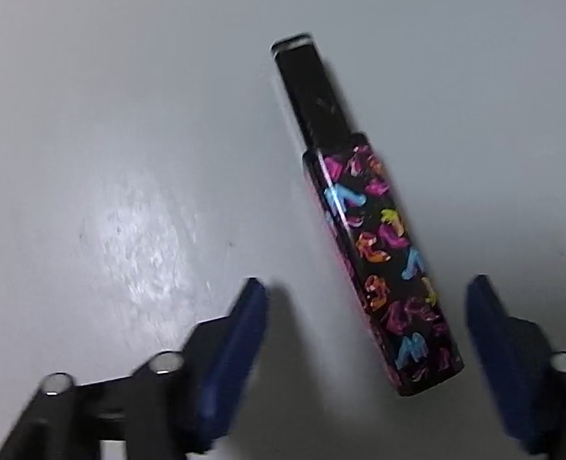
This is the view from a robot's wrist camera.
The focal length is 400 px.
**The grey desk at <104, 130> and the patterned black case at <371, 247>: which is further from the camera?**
the grey desk

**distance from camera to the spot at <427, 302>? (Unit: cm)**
11.1 centimetres

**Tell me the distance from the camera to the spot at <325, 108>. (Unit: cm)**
12.7 centimetres

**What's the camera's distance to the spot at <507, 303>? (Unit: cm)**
12.9 centimetres

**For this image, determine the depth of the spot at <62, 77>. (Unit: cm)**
15.7 centimetres

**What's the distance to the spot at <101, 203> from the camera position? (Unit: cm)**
14.5 centimetres

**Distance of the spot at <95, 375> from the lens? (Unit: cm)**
13.4 centimetres

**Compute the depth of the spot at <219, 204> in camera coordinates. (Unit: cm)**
14.2 centimetres

